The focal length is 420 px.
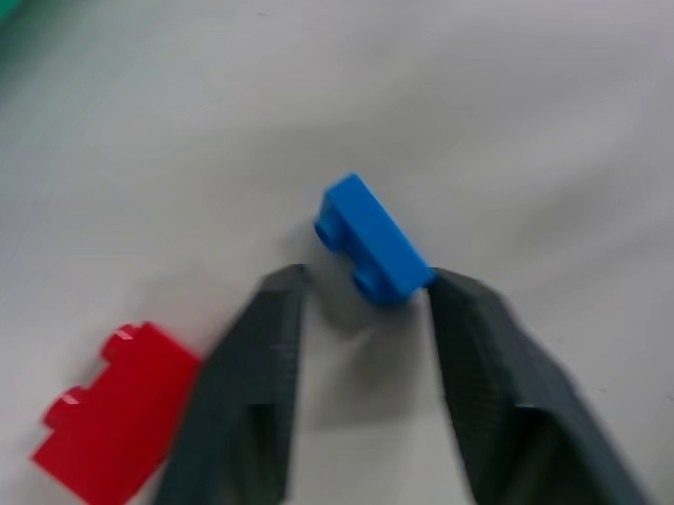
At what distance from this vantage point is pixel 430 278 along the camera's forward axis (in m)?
0.102

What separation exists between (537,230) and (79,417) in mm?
124

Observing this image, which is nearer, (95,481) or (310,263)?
(95,481)

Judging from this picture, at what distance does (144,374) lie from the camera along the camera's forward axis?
3.59 inches

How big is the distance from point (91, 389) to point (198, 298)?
3.1 cm

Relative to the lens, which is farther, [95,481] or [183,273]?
[183,273]

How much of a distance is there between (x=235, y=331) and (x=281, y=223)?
39 mm

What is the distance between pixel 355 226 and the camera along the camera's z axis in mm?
104

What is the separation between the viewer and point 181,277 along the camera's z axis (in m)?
0.109

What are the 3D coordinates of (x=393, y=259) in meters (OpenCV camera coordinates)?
(0.014, 0.001, 0.100)

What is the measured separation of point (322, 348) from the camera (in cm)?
10.7

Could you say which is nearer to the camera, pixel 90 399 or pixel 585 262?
pixel 90 399

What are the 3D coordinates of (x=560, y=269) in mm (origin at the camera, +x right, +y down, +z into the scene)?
(63, 5, 115)

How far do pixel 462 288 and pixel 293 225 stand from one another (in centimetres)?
4.7

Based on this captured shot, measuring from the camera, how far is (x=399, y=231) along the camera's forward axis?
0.336ft

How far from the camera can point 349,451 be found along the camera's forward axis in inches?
3.87

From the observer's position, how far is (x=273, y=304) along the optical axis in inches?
3.56

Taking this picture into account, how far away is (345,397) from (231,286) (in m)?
0.041

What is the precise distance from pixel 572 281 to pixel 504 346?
0.057m

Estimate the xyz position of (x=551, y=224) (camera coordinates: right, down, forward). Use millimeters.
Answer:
(63, -8, 120)

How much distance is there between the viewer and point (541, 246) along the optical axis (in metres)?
0.117
